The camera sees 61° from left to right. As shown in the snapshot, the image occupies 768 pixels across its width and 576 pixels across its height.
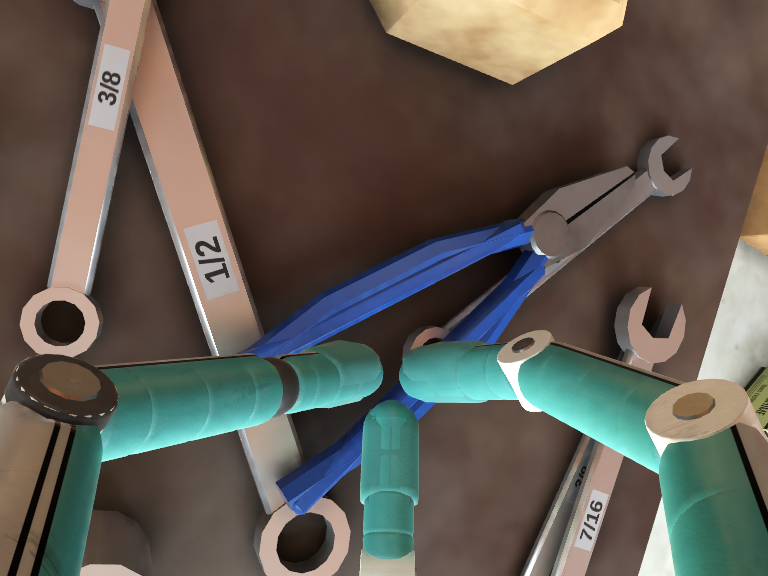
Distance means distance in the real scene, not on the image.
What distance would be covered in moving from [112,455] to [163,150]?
0.112 meters

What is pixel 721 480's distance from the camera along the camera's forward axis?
76mm

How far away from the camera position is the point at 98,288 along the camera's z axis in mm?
186

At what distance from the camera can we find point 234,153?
20.1 centimetres

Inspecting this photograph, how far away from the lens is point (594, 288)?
0.258 m

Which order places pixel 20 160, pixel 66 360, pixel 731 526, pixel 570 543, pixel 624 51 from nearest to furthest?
pixel 731 526 < pixel 66 360 < pixel 20 160 < pixel 570 543 < pixel 624 51

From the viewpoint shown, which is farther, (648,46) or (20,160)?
(648,46)

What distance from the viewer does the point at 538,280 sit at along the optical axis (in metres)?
0.228

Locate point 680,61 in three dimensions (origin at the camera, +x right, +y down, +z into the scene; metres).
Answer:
(0.125, -0.096, 0.273)

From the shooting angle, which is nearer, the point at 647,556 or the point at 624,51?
the point at 624,51

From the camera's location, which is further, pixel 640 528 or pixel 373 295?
pixel 640 528

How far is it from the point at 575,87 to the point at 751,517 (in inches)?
8.34

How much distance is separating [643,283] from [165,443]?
0.217m

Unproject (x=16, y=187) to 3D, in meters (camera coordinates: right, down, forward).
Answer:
(-0.101, -0.027, 0.177)

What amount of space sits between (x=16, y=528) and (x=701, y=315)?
27.8cm

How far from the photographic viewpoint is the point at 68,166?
0.598 feet

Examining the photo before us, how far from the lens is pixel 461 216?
0.233m

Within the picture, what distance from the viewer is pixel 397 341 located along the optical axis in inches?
8.81

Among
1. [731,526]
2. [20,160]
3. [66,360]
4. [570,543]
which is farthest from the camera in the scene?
[570,543]

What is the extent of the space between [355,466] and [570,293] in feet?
0.362

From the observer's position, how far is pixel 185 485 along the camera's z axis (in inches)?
7.74

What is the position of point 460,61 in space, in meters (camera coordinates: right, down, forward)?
(0.026, -0.077, 0.219)

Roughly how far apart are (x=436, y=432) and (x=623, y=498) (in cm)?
9.4
